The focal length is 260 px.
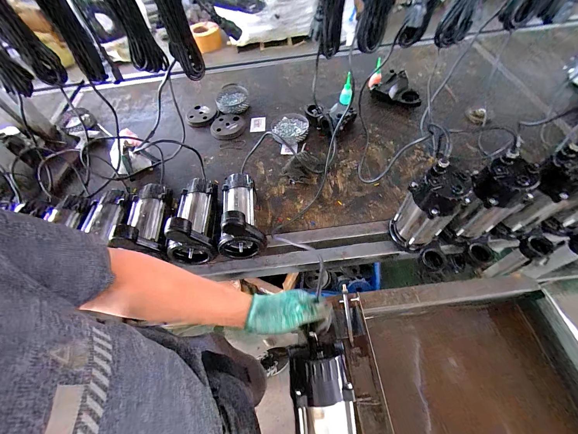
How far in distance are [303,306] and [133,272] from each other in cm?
26.2

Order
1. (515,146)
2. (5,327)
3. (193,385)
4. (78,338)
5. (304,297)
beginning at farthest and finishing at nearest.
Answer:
(515,146) → (304,297) → (193,385) → (78,338) → (5,327)

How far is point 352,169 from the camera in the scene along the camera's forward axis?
33.07 inches

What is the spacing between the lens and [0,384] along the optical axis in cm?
16.1

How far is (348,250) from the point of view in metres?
0.682

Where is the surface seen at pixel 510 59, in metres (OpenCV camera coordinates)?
(1.141, -0.812, 1.322)

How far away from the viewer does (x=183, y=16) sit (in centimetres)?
55.1

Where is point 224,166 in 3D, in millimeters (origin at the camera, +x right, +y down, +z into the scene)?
(-222, -175, 889)

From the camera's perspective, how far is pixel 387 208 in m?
0.738

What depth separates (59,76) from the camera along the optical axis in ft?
2.007

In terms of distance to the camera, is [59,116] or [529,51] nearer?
[59,116]

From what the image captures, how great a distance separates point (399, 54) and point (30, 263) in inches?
56.22

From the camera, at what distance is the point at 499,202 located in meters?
0.510

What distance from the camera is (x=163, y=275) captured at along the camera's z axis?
393mm

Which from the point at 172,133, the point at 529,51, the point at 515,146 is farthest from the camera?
the point at 529,51

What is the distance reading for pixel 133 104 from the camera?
3.523 ft

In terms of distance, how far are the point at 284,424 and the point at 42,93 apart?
5.619 feet

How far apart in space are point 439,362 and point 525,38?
160.2cm

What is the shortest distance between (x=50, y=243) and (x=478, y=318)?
34.52 inches

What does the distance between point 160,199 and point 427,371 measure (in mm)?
864

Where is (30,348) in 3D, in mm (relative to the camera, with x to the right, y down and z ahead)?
(-185, 94, 184)

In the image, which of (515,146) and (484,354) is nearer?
(515,146)

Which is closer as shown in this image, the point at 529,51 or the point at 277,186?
the point at 277,186
